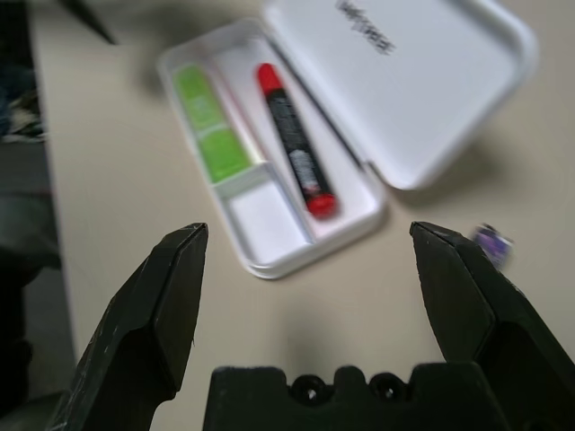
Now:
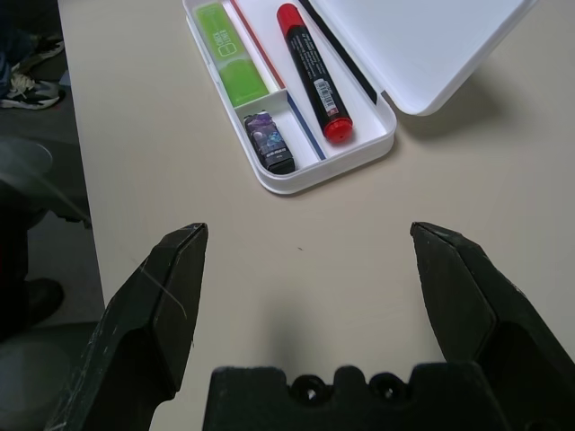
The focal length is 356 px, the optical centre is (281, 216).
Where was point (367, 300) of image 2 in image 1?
hidden
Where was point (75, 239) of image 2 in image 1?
hidden
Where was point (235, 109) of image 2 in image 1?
[216, 185]
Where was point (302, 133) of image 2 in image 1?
[286, 207]
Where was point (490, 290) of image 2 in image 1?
on the gripper
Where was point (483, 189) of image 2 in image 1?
hidden
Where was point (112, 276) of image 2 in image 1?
hidden
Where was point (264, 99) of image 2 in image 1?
[245, 172]
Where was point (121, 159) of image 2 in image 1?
[103, 241]
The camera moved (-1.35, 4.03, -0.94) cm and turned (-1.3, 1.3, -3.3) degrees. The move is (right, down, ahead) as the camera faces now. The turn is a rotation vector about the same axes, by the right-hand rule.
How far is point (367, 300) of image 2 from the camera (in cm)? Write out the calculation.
In image 1: hidden, so can't triangulate
Depth by eye: about 16.9 cm
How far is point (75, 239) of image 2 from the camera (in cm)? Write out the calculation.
In image 1: hidden, so can't triangulate
Depth by eye: about 97.6 cm
